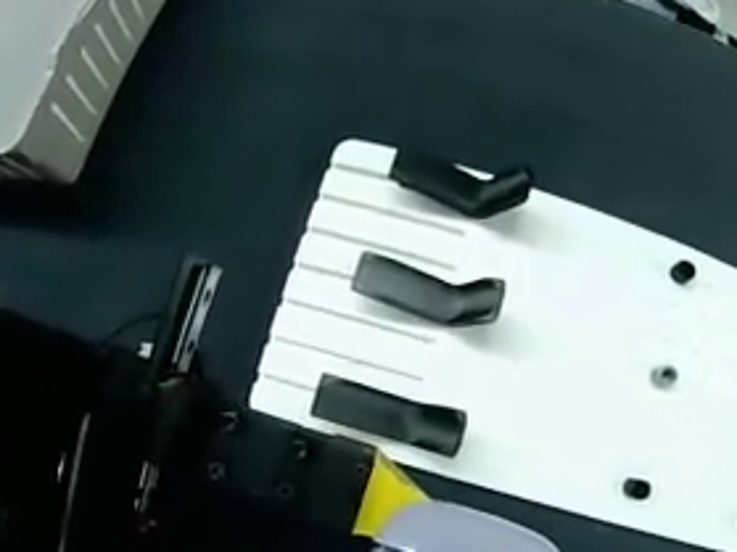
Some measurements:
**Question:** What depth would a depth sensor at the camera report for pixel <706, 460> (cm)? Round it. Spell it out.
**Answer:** Twenty-five centimetres

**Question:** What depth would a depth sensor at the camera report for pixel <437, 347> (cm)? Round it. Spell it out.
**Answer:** Twenty-seven centimetres

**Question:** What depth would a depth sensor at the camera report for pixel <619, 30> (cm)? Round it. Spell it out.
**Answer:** Thirty-four centimetres

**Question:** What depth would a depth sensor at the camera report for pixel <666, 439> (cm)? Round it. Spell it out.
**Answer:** Twenty-five centimetres

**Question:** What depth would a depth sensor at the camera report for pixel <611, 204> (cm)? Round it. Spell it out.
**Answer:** Thirty centimetres

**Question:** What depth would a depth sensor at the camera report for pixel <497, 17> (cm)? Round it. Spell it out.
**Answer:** Thirty-four centimetres

